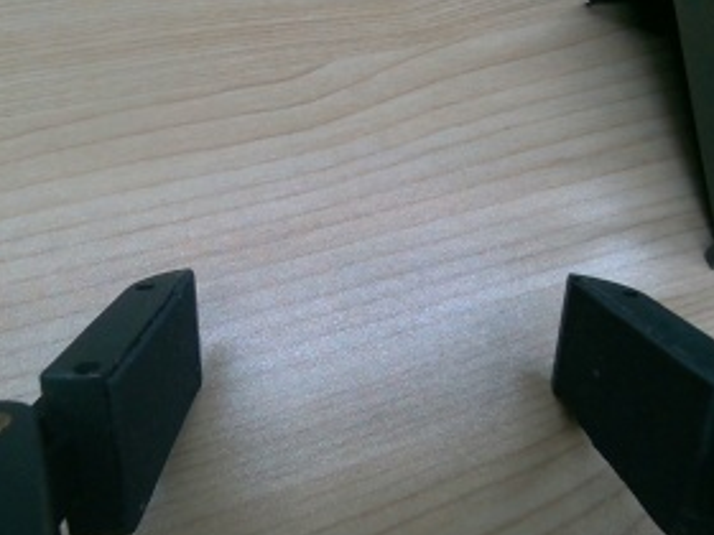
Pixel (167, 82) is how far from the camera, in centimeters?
14.6 centimeters
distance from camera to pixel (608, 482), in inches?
4.1 inches
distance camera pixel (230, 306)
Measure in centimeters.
11.6 centimeters
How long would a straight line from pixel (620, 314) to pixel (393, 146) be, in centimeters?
7.7 centimeters
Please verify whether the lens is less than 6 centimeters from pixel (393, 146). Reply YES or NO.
NO
